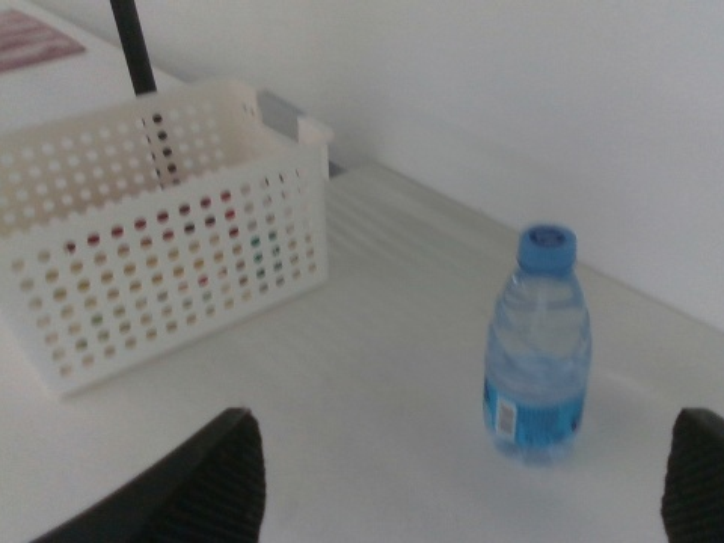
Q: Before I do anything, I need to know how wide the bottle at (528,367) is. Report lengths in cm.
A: ~6 centimetres
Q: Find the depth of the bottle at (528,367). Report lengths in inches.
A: ~15 inches
